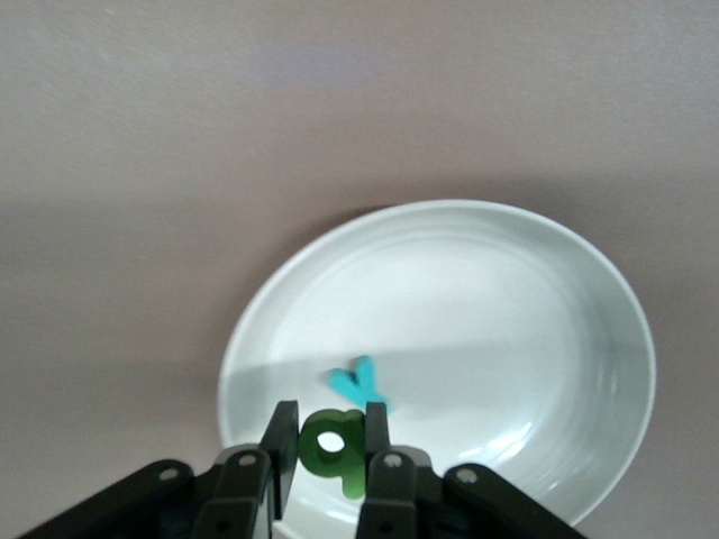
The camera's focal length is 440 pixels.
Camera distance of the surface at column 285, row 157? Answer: Roughly 18.5 cm from the viewpoint.
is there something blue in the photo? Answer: yes, there's a small blue piece.
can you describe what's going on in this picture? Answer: a black gripper is holding a small green piece with a round hole in it, over a shallow white dish. a small blue heart-like piece is lying in the dish. the dish sits on a plain, greyish-beige surface.
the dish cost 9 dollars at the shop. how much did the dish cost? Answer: it cost 9 dollars.
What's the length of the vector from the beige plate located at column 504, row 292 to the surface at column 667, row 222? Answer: The distance is about 8.2 cm.
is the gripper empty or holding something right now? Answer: it's holding something between its fingers.
